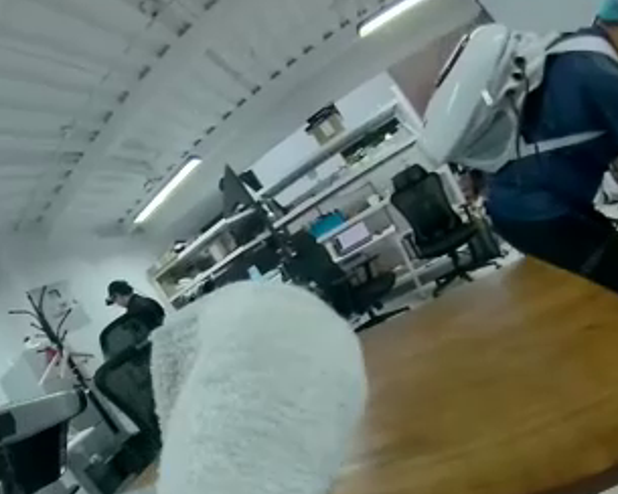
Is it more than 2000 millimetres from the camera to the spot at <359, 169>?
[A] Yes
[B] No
[A] Yes

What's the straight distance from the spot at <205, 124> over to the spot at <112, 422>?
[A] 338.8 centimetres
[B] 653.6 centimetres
[A] 338.8 centimetres

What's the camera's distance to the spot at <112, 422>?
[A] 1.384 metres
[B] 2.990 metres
[A] 1.384 metres

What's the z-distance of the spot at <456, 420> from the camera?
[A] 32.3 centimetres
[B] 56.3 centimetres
[A] 32.3 centimetres

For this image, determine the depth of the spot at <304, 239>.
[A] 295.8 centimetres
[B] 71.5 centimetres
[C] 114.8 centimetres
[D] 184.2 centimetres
[A] 295.8 centimetres

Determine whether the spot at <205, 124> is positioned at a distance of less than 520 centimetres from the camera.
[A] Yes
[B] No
[A] Yes

